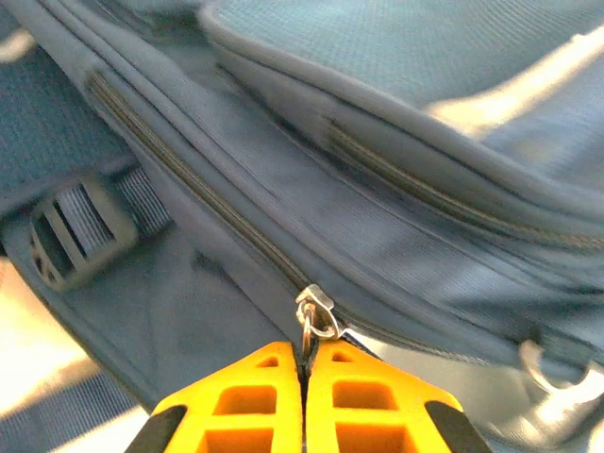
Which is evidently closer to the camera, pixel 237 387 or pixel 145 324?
pixel 237 387

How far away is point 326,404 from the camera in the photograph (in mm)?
63

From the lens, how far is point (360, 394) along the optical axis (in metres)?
0.07

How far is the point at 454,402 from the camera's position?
63 millimetres

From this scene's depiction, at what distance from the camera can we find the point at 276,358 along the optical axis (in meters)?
0.08

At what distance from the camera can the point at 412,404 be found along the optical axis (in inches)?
2.44

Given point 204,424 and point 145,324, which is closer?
point 204,424

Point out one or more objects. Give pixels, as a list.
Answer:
- dark strap buckle (75, 236)

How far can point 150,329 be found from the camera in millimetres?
162

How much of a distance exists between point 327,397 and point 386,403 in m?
0.01

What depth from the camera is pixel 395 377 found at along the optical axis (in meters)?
0.07

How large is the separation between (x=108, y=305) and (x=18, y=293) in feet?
0.15

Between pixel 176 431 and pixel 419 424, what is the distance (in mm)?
38

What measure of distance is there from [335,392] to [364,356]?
14 mm

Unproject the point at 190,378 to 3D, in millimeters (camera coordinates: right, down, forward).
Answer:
(-45, 65, 154)

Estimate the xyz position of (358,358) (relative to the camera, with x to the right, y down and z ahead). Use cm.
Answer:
(1.3, 2.9, 7.9)

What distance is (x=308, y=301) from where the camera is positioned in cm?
8.8
